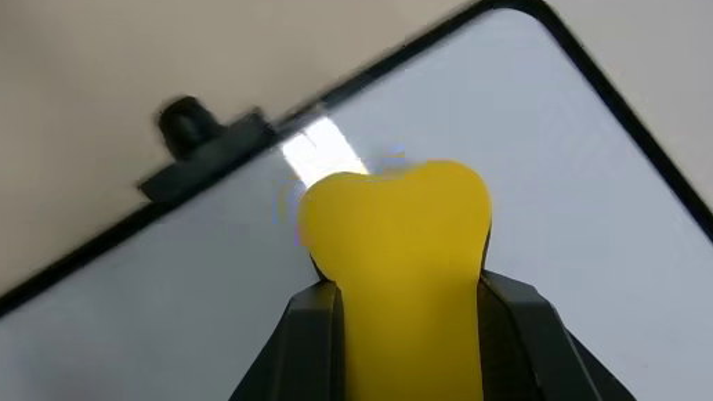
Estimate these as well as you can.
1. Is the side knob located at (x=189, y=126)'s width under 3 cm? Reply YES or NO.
YES
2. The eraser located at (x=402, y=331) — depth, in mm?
Maybe 94 mm.
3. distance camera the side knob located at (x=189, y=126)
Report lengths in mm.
Somewhere near 119 mm.
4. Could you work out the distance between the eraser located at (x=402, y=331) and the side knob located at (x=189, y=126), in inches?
About 2.6 in apart.
